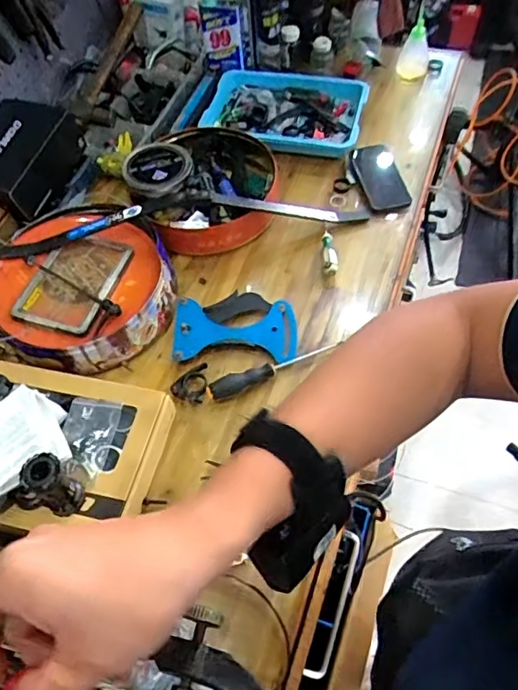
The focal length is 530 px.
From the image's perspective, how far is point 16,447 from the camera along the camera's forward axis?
653 millimetres

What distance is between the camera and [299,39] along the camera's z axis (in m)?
1.21

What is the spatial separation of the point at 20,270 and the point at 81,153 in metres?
0.32

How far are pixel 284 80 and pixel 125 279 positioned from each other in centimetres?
66.5

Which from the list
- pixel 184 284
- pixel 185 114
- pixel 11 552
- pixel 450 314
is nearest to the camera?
pixel 11 552

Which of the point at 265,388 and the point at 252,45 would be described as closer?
the point at 265,388

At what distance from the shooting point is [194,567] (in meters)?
0.25

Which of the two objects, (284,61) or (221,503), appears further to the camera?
(284,61)

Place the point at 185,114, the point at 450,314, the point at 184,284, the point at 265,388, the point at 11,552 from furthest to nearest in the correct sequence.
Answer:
the point at 185,114, the point at 184,284, the point at 265,388, the point at 450,314, the point at 11,552

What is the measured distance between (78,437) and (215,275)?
385mm

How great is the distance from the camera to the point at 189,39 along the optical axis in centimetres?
121.4

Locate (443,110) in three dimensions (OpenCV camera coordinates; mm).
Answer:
(476, -605, 1393)

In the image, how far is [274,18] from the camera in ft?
3.72

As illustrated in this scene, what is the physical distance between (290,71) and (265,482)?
3.892 ft

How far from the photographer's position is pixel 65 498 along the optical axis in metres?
0.65

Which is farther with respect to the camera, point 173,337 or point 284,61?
point 284,61

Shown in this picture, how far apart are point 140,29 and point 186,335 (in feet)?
2.54

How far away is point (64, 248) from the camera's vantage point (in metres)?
0.89

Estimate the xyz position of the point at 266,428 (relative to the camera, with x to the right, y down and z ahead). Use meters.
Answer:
(0.004, 0.046, 0.295)

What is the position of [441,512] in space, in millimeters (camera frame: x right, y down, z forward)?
(516, 473, 1496)

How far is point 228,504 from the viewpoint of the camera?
262 mm

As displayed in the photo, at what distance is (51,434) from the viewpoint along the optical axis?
2.200 ft

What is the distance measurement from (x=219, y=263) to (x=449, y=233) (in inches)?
55.39
